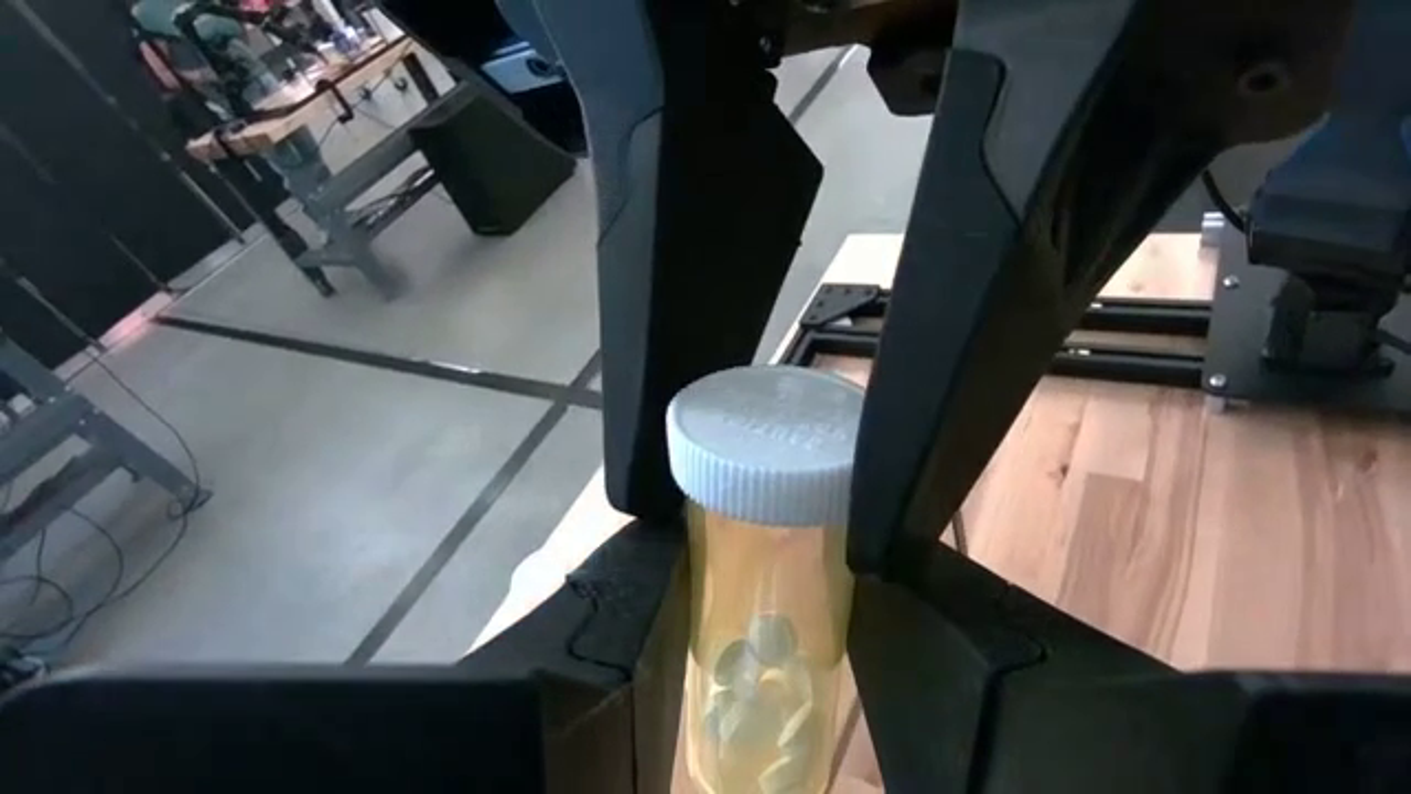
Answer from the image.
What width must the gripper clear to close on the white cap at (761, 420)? around 22 mm
